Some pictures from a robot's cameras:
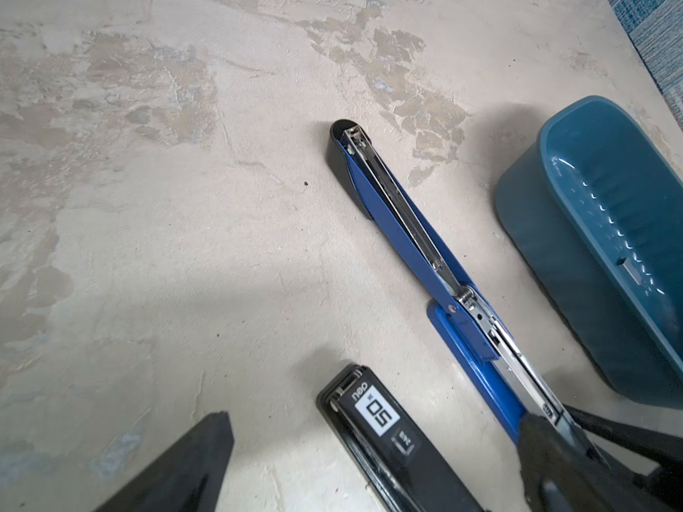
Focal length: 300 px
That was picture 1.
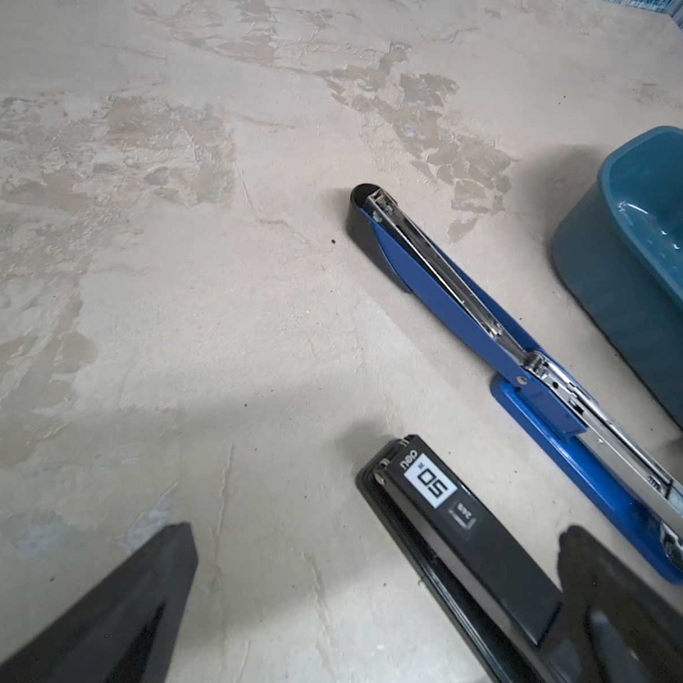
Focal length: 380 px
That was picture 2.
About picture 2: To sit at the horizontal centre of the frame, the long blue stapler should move left.
